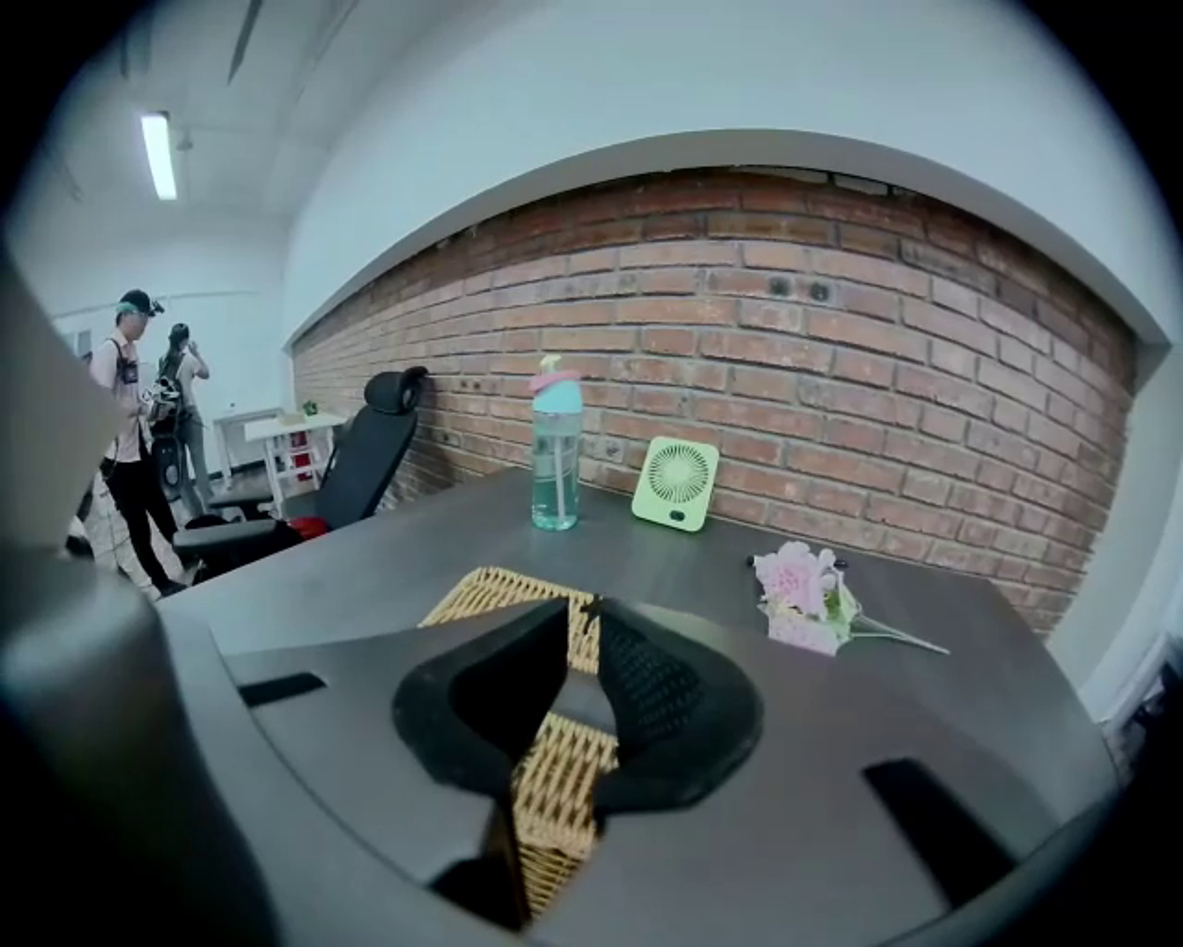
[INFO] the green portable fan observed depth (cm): 49.9
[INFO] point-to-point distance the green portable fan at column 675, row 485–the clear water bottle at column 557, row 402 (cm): 26.4
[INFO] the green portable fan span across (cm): 13.0
